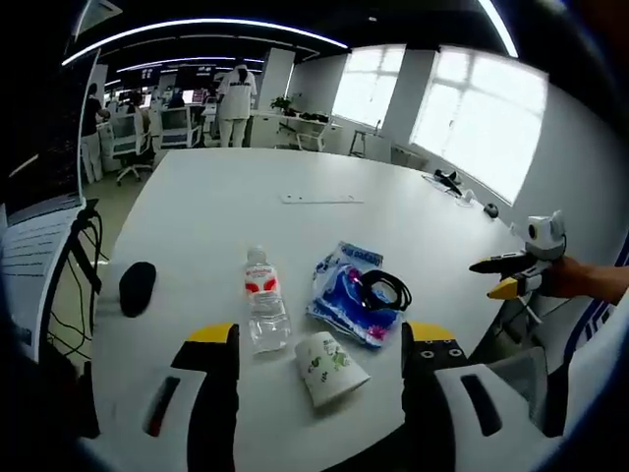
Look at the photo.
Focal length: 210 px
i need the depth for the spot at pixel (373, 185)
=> Around 89.9 cm.
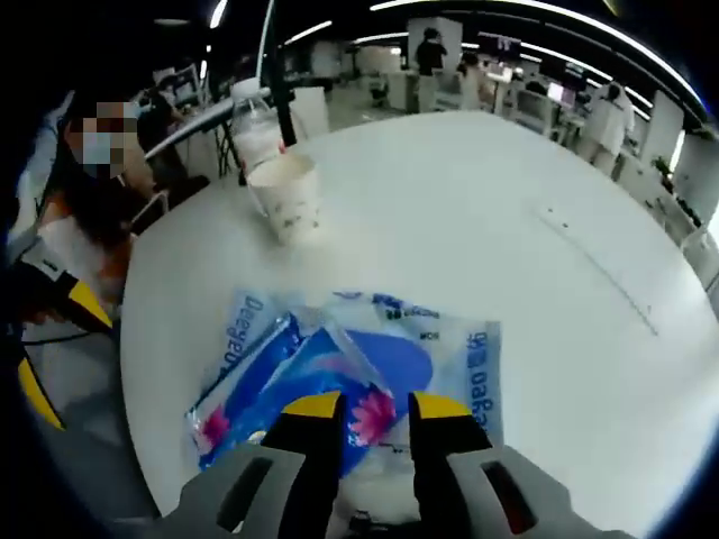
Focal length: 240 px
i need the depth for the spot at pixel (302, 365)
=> Around 12.9 cm.
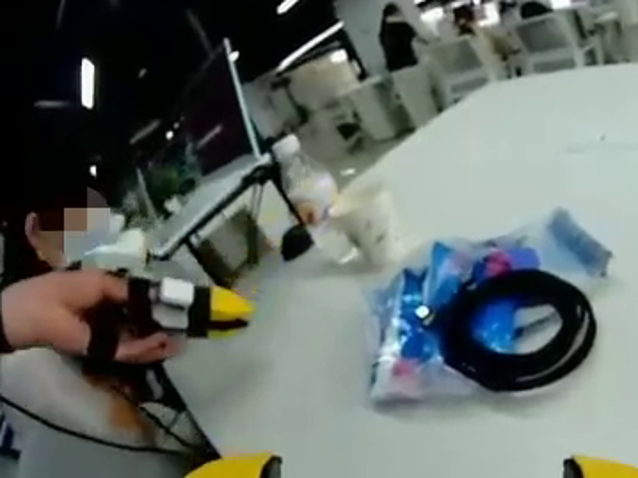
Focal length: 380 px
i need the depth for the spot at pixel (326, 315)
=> Around 41.2 cm.
